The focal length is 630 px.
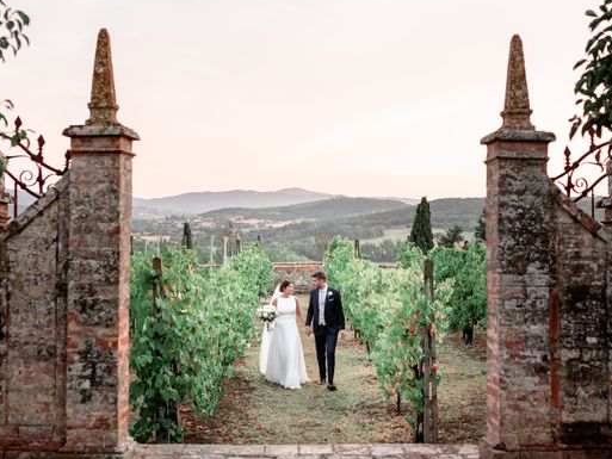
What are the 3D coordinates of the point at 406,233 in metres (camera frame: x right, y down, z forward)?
(10.86, 0.38, 68.47)

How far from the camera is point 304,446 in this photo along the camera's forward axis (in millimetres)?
6900

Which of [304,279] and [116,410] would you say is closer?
[116,410]

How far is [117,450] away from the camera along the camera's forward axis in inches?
230

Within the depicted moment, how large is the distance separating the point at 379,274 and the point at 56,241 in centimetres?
1101

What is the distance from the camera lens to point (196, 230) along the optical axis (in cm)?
5961

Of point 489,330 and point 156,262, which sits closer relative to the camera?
point 489,330

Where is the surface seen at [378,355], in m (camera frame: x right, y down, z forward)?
(1.05, 1.82, 9.12)

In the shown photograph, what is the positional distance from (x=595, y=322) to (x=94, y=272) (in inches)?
186

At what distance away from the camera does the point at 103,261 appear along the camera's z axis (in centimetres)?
583

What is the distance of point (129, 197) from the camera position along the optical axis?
20.3 ft

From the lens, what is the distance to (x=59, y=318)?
5.87m

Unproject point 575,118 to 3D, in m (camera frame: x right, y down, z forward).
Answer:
(2.02, -0.83, 4.72)

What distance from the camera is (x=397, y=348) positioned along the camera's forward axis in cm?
880

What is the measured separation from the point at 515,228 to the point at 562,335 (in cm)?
111

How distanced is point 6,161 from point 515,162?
4504 millimetres

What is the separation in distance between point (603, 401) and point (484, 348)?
9.72 meters

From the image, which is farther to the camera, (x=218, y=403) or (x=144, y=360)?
(x=218, y=403)

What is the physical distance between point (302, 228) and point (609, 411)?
71977 millimetres

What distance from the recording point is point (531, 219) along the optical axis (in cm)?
596

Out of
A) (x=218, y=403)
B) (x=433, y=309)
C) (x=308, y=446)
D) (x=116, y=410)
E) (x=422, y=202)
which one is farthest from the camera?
(x=422, y=202)

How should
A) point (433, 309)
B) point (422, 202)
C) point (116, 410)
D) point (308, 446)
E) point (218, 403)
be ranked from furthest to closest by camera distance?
point (422, 202) → point (218, 403) → point (433, 309) → point (308, 446) → point (116, 410)

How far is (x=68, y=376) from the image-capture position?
5803mm
